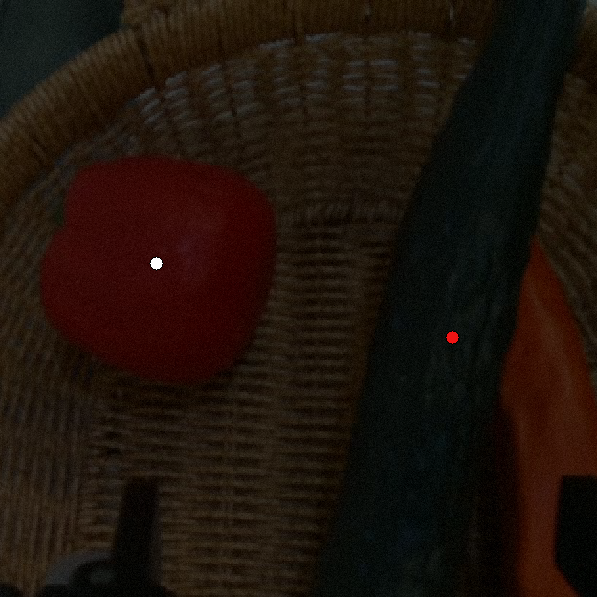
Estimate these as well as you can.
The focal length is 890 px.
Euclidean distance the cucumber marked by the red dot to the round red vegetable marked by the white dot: 3.4in
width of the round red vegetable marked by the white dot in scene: 2.7in
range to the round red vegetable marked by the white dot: 10.1in
